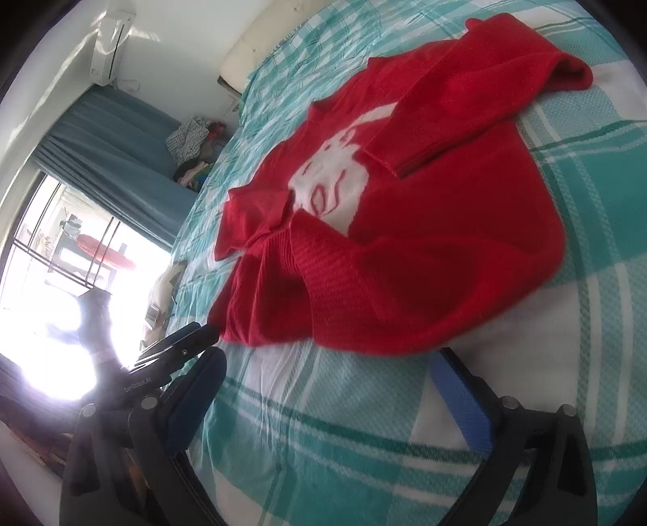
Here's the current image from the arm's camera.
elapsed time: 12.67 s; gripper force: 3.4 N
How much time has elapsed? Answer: 12.67 s
When you look at this picture and think about how far things are from the camera, which would you say is nearer, point 367,250 or point 269,149? Answer: point 367,250
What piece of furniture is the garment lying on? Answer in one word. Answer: Bed
how far is it the teal-and-white checked cover near 364,436 to point 367,250
In metres, please. No need to be exact. Just the number. Answer: 0.09
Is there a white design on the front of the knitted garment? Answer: Yes, it has a white design on the front.
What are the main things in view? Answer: Red sweater, bed with checked cover, curtain, window, black gripper
Would the teal-and-white checked cover near 364,436 be more than 0.07 m from the camera in this shot? Answer: Yes.
Depth estimate for point 363,481, please. In metres, please. No need to be exact. Just the number. Answer: 0.09
